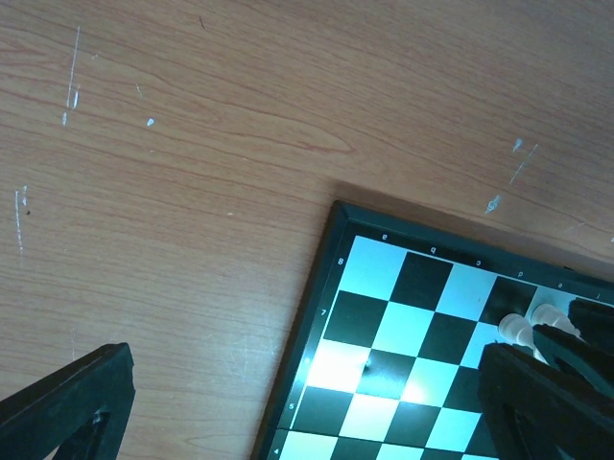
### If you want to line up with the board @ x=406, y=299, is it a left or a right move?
right

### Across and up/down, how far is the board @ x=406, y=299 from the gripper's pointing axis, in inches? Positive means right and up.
(2.3, -2.3)

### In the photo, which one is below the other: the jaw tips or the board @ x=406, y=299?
the jaw tips

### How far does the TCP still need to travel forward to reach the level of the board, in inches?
4.4

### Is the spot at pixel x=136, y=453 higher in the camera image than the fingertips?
no

